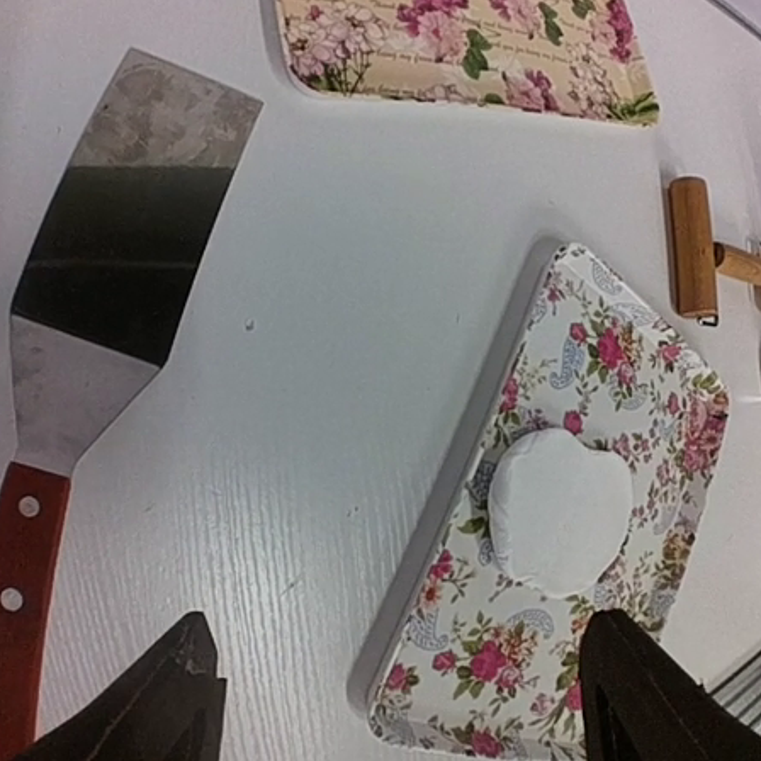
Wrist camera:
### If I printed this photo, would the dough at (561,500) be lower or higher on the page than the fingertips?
Higher

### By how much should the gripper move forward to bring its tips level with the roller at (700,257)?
31.4 centimeters

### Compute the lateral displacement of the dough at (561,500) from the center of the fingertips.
8.4 centimeters right

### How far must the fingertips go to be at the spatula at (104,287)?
19.0 centimeters

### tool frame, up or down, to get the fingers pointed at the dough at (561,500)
Down

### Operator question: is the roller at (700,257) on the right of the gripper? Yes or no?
Yes

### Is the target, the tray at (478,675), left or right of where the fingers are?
Right

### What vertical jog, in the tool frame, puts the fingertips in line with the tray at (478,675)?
19.9 centimeters down

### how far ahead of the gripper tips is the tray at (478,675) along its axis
11.8 centimeters

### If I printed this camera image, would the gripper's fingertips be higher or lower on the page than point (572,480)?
Lower

